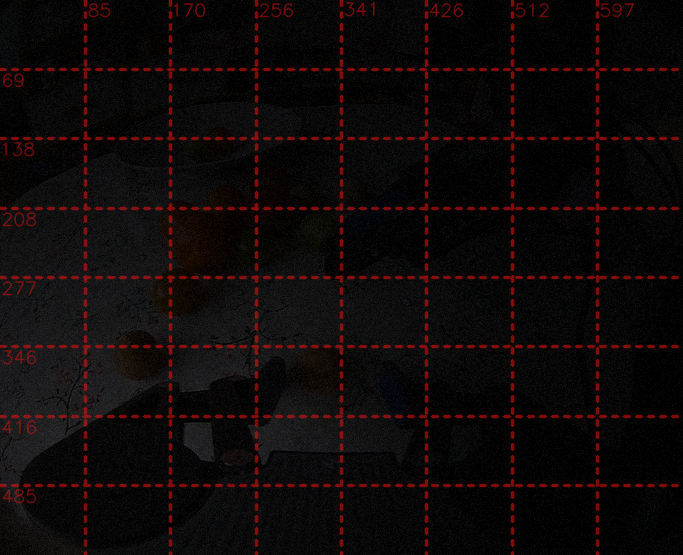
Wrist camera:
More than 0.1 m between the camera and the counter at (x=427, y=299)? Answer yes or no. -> Yes
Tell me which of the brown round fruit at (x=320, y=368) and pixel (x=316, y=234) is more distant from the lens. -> Pixel (x=316, y=234) lies farther out.
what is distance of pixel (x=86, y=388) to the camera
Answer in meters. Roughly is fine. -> Its depth is about 0.14 m.
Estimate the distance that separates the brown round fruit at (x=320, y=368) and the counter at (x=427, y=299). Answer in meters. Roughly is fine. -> Looks like 0.10 m.
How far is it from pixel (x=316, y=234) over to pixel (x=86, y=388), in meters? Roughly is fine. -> Best guess: 0.18 m.
